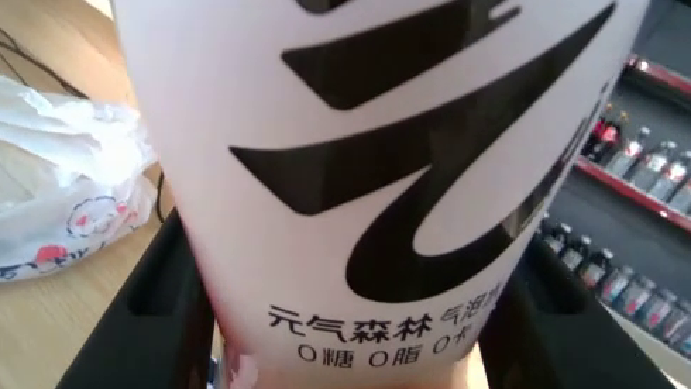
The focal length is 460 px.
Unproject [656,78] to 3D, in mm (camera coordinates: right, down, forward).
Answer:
(1308, -493, 2093)

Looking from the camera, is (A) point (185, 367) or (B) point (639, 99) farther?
(B) point (639, 99)

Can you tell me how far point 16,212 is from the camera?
13.05 inches

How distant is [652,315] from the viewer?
175.8cm

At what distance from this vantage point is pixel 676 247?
1.997 metres

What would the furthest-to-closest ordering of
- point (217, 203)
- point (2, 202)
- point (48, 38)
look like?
point (48, 38)
point (2, 202)
point (217, 203)

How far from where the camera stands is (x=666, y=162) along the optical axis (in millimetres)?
2102

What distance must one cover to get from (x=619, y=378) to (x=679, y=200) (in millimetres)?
2414

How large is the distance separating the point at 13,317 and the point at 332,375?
31.3cm

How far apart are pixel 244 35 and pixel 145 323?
5.2 cm

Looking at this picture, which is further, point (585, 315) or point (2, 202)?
point (2, 202)

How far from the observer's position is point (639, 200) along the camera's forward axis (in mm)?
2038

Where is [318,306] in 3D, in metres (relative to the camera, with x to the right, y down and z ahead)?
(-0.004, 0.017, 0.069)

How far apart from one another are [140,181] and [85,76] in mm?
351

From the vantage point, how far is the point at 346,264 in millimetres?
63

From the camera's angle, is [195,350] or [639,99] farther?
[639,99]

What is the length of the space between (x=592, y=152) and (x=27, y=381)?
224.9 centimetres

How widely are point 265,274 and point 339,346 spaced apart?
0.73 inches

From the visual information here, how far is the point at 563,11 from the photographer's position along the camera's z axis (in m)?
0.047

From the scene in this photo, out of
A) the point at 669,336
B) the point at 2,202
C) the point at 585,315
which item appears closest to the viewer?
the point at 585,315

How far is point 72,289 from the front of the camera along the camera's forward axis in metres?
0.349

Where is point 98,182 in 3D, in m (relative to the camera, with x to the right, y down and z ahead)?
(-0.233, -0.011, 0.422)

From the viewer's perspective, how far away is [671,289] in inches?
76.69
